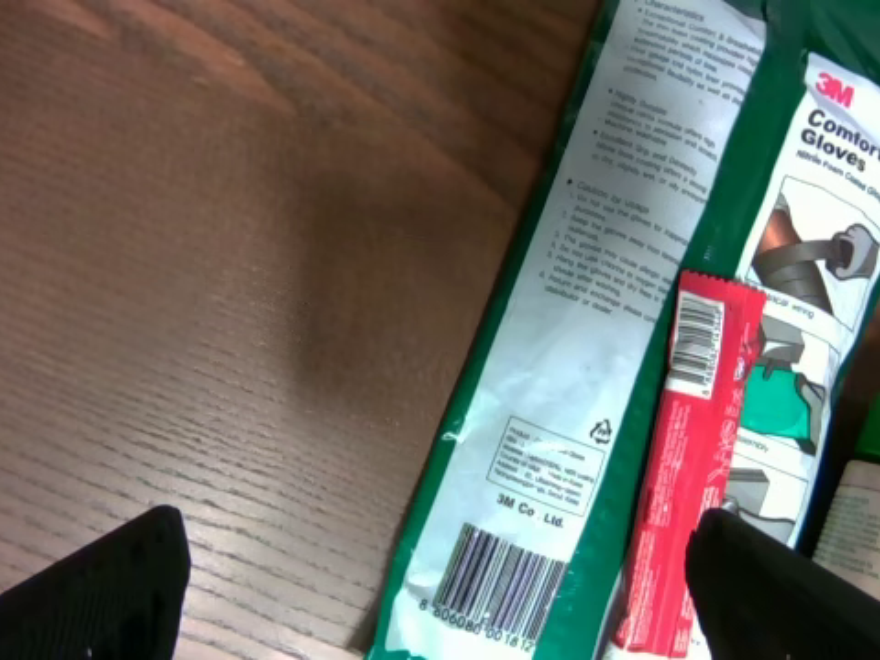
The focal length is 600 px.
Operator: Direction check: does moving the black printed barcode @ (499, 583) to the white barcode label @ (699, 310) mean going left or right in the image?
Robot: right
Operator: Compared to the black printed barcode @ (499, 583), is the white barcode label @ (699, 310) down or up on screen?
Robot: up
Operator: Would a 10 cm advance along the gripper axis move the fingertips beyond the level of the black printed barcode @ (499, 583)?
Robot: Yes
